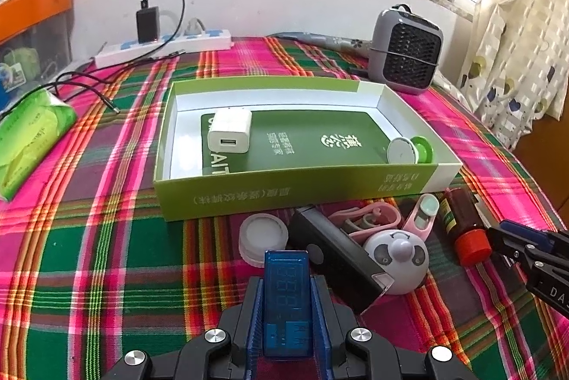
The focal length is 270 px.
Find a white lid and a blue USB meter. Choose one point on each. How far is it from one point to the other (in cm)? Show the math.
White lid: at (263, 236), depth ≈ 14.5 cm
Blue USB meter: at (286, 303), depth ≈ 11.0 cm
Gap in the image plane ≈ 2.9 cm
Depth gap = 14.5 - 11.0 = 3.5 cm
Straight-line distance = √(gap in the image plane² + depth gap²) = √(2.9² + 3.5²) = 4.5 cm
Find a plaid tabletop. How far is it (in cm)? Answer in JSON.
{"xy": [68, 266], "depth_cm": 13.0}
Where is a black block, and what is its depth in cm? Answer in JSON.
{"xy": [336, 258], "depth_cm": 13.6}
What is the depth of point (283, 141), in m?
0.23
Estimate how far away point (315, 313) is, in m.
0.10
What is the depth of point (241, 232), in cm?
14.5
